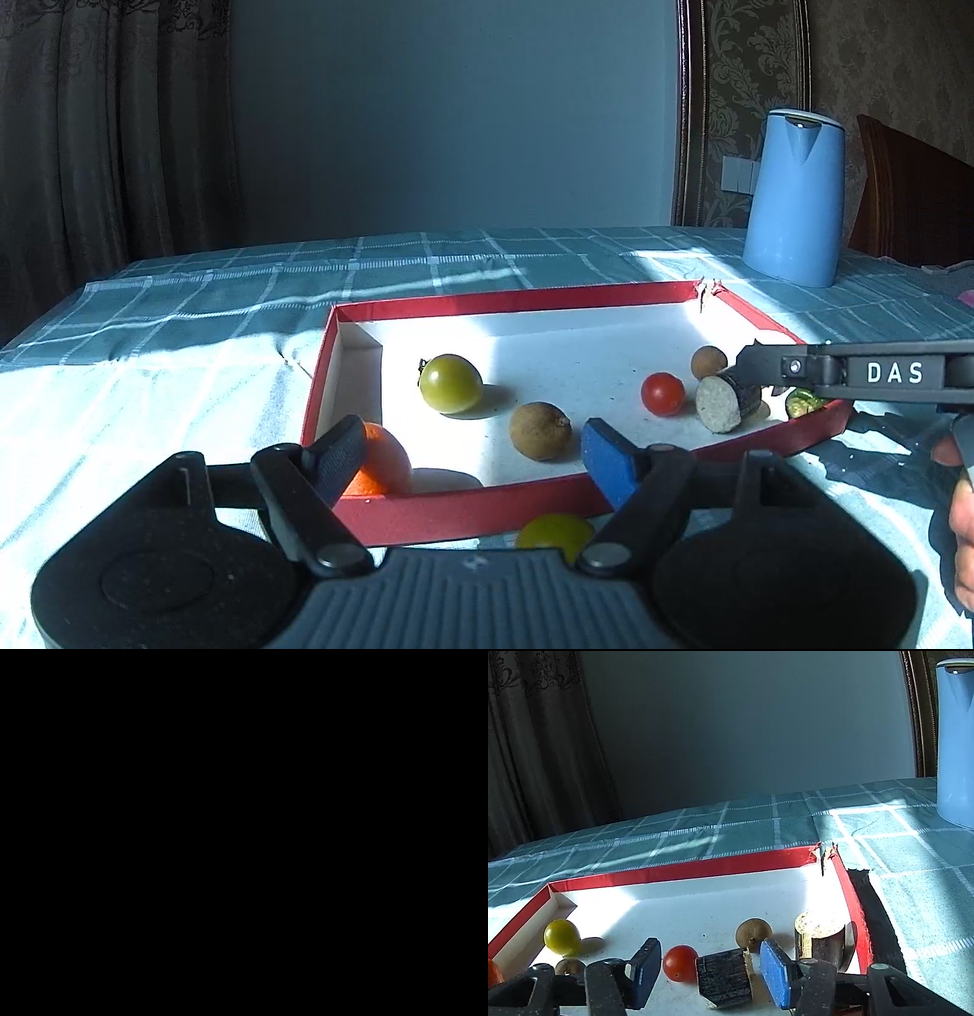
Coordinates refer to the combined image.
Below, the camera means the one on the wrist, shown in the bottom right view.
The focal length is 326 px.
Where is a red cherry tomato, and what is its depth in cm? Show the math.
Position in the image: (680, 962)
Endpoints: (679, 982), (681, 944)
Size in pixels = √((681 - 679)² + (982 - 944)²) = 38 px
Physical size ≈ 2.7 cm
Distance = focal length × physical size / size in pixels = 326 × 2.7 / 38 = 23.2 cm
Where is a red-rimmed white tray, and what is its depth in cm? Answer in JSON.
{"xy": [679, 867], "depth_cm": 32.9}
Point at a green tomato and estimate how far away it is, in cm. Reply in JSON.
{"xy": [562, 936], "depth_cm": 26.5}
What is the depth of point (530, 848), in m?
0.70
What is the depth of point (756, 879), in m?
0.32
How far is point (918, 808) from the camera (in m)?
0.42
